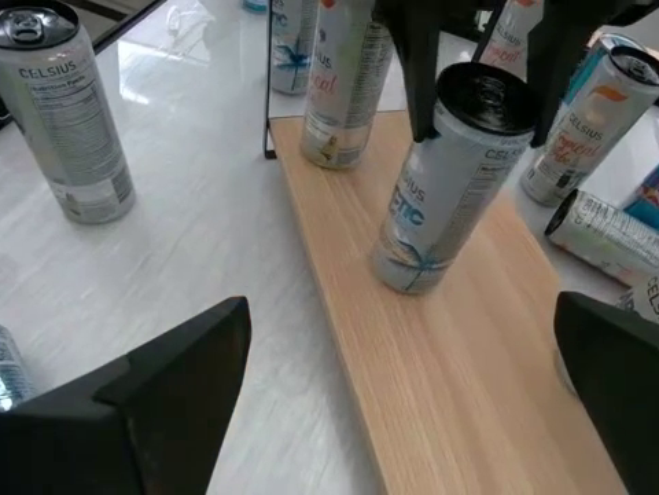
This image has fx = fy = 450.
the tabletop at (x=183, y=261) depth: 365mm
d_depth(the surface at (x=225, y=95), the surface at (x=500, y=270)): 140mm
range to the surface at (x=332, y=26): 280mm
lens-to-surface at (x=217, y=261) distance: 369mm
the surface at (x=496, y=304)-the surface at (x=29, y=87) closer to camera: The surface at (x=29, y=87)
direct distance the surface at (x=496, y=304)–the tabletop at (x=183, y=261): 249mm
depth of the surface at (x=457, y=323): 316mm
